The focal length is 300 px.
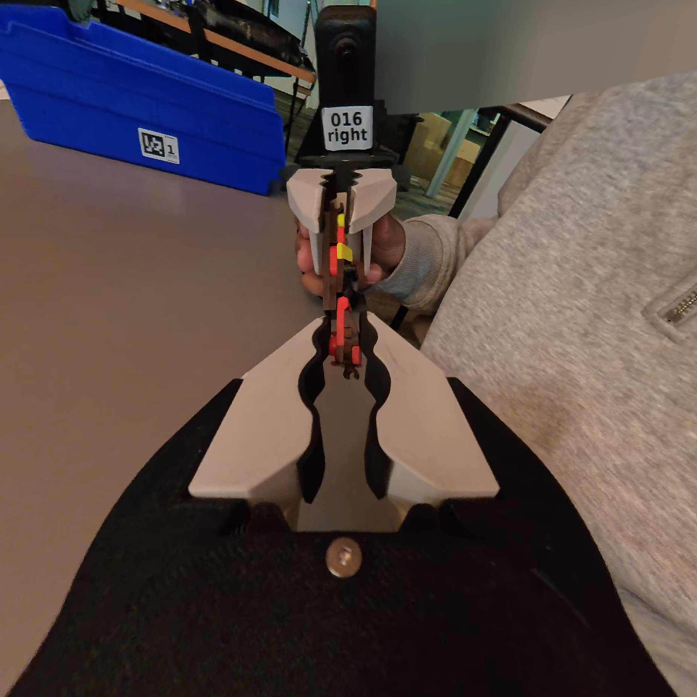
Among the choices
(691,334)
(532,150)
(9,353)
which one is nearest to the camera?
(691,334)

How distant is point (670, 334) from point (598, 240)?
2.99 inches

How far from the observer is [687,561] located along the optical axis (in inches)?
4.83

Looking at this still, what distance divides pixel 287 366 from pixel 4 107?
586 millimetres

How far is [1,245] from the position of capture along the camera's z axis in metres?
0.226

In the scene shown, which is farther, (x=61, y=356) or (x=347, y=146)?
(x=347, y=146)

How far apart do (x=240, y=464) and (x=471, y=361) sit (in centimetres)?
19.7

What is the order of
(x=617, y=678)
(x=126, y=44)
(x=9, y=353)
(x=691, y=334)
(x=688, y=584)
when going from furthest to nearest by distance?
(x=126, y=44) → (x=9, y=353) → (x=691, y=334) → (x=688, y=584) → (x=617, y=678)

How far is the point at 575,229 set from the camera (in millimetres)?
217

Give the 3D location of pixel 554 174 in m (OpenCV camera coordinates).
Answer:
(0.162, -0.136, 0.240)

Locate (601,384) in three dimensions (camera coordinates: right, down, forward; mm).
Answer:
(147, 21, 175)

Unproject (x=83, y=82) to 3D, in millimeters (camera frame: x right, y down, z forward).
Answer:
(-275, -276, 318)

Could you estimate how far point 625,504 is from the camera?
14.1cm

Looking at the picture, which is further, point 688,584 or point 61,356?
point 61,356

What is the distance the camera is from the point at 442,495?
0.063m

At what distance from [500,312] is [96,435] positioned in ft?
0.879

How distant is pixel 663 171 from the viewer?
0.587 ft

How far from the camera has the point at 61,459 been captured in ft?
0.478

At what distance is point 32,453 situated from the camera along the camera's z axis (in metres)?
0.144

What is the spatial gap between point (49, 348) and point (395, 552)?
23.1 cm

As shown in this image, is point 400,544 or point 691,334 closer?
point 400,544

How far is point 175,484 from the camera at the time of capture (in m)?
0.065

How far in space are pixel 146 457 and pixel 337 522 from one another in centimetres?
10.6
